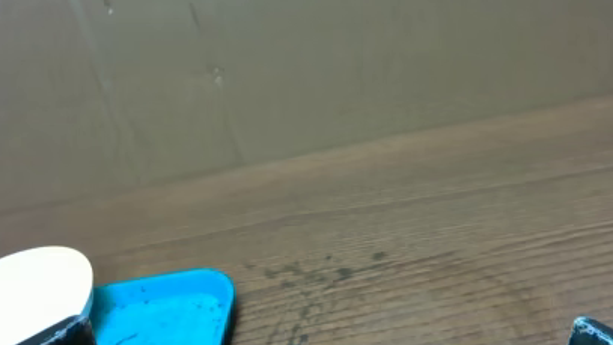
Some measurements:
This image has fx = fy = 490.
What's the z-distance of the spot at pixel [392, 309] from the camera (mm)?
353 mm, roughly.
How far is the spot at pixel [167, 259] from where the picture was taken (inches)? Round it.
Close to 19 in.
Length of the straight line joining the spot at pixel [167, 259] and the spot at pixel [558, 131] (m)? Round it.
Estimated: 0.44 m.
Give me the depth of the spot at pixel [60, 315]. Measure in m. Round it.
I'd say 0.43 m.
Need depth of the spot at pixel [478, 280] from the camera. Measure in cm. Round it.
The camera is 36 cm from the spot at pixel [478, 280].
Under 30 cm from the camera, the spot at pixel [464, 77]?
No
